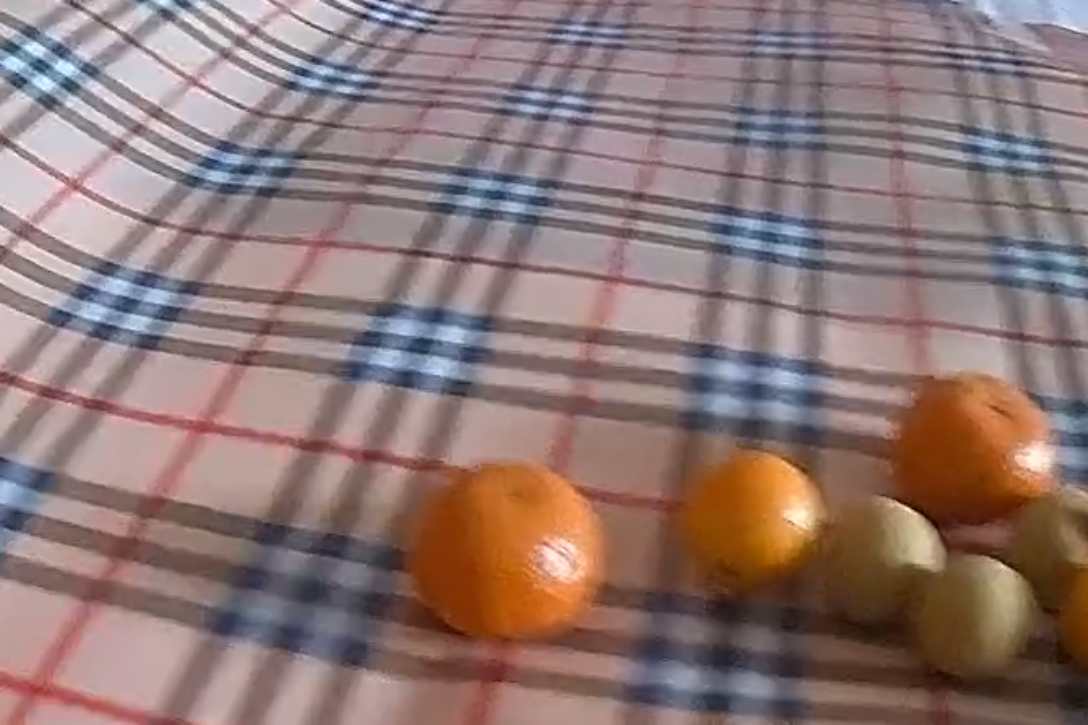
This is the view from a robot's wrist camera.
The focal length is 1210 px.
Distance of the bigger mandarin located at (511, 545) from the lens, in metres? 0.262 metres.
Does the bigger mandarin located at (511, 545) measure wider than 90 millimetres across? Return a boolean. False
